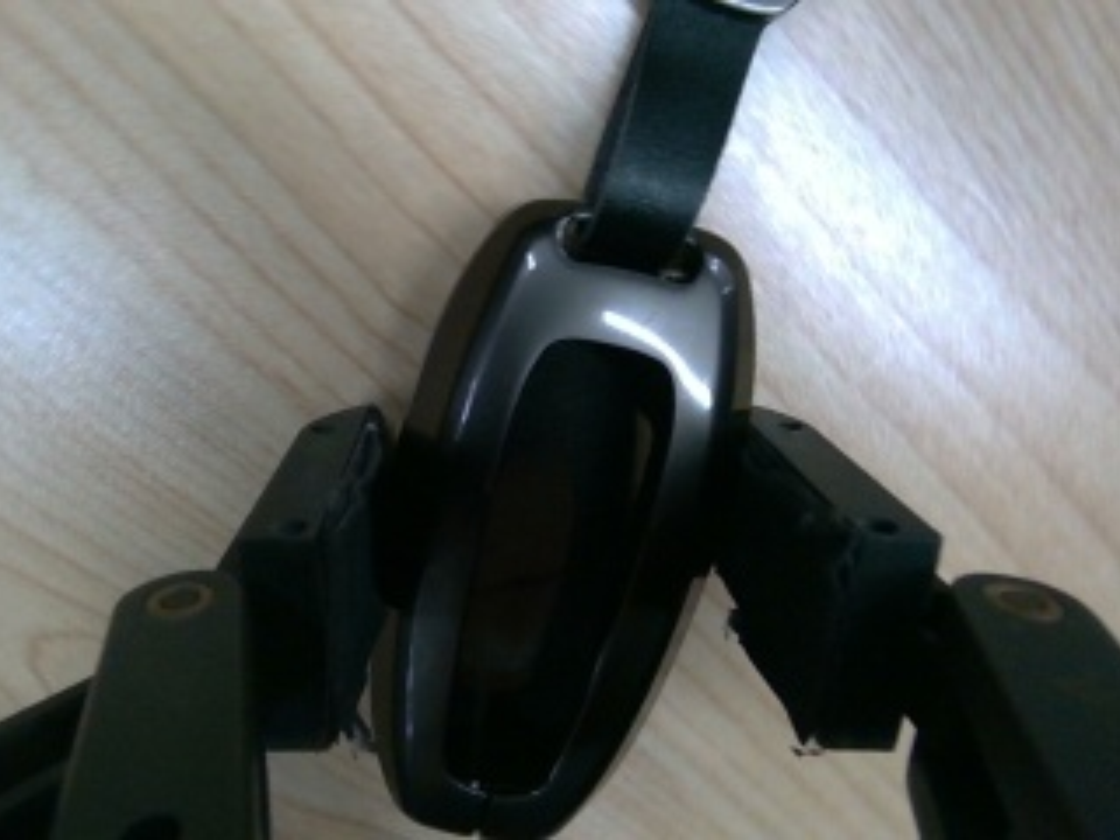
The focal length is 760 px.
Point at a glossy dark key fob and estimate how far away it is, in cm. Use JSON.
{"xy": [565, 561], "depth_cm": 8.2}
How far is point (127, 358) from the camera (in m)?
0.10
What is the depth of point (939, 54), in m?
0.09
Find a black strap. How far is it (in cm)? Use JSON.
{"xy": [670, 120], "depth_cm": 7.4}
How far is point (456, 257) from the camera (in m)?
0.10
